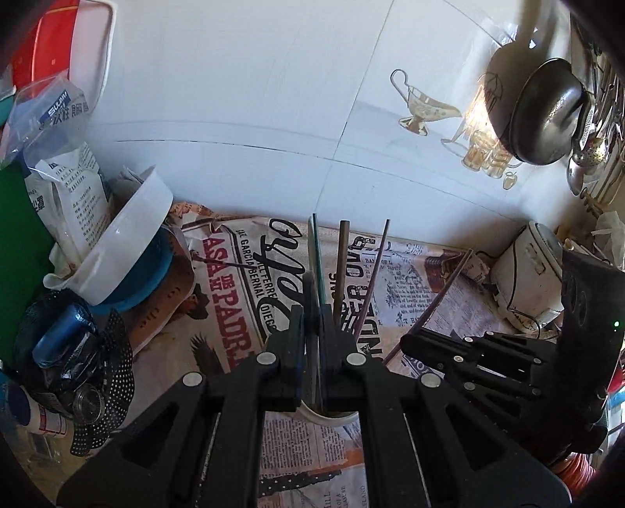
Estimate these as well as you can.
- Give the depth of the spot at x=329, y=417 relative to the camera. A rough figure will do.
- 0.18 m
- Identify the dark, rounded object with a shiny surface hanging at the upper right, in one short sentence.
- It is a metal pan or ladle-like kitchen utensil.
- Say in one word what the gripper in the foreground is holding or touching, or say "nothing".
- Sticks
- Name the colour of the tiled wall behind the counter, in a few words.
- White, with a bluish tint
